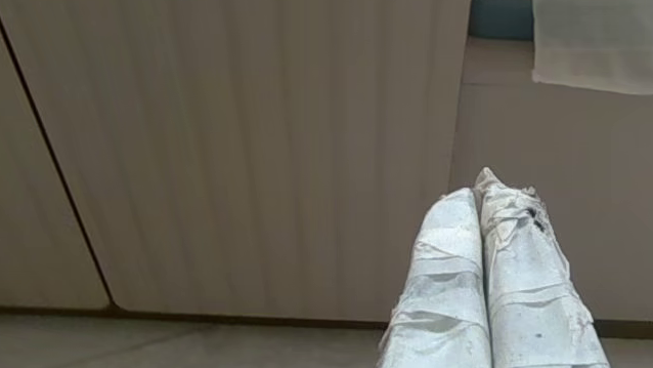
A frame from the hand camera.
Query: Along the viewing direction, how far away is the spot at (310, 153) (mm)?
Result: The spot at (310, 153) sits about 695 mm away.
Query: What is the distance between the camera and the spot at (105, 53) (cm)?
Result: Approximately 64.8 cm.
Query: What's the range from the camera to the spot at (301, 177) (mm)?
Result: It's about 719 mm away.
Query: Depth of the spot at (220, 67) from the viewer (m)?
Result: The spot at (220, 67) sits about 0.643 m away.
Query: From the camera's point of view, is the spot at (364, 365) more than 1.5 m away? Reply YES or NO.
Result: NO
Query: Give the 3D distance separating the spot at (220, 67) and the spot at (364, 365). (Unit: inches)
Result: Approximately 17.4 in.
